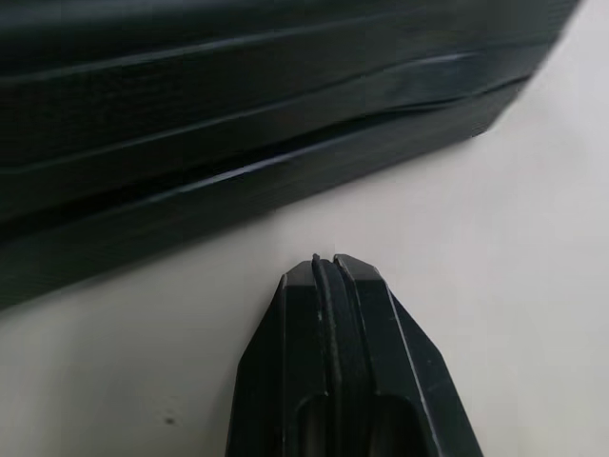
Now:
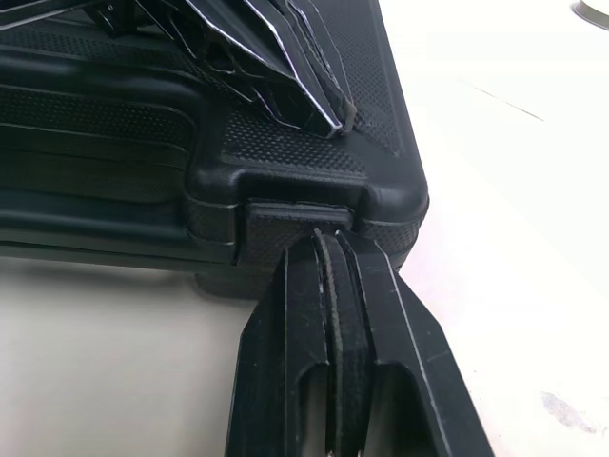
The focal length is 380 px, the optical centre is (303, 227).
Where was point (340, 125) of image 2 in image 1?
moved
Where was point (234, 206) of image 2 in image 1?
moved
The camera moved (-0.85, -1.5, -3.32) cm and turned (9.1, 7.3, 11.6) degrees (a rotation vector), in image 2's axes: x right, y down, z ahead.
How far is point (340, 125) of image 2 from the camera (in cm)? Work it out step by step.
Match in image 1: it moved, so can't triangulate
Estimated depth ≈ 10.4 cm
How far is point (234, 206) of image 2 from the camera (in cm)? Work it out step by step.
Match in image 1: it moved, so can't triangulate
Estimated depth ≈ 9.5 cm
